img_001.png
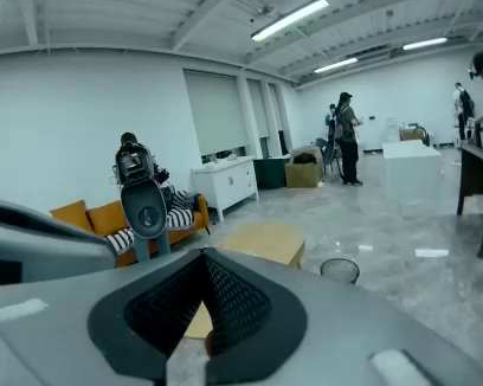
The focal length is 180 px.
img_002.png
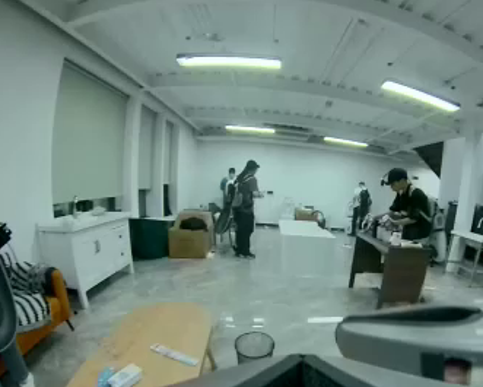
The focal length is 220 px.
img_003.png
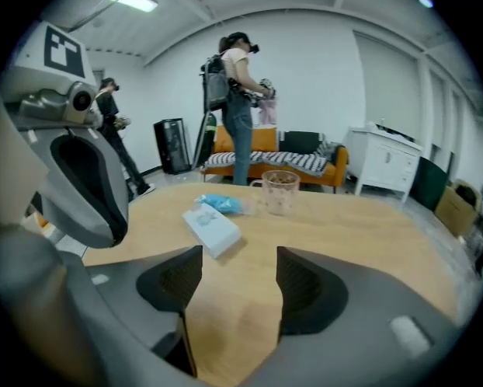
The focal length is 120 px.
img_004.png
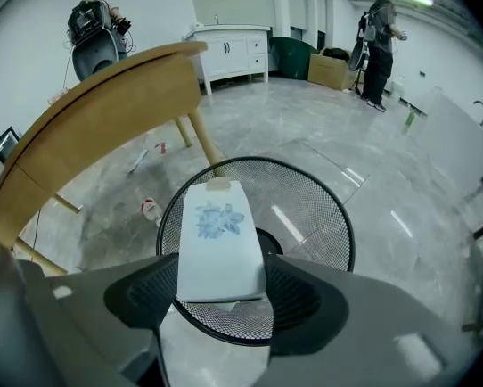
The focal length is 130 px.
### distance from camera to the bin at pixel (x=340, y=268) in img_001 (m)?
It's 1.14 metres away.

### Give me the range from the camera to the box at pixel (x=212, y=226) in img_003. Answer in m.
I'd say 0.21 metres.

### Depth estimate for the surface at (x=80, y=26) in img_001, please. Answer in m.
It's 0.98 metres away.

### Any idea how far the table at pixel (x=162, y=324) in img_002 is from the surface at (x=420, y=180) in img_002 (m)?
That's roughly 6.82 metres.

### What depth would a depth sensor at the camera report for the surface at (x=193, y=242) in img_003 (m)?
0.22 metres or so.

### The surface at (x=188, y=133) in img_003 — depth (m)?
Roughly 1.98 metres from the viewpoint.

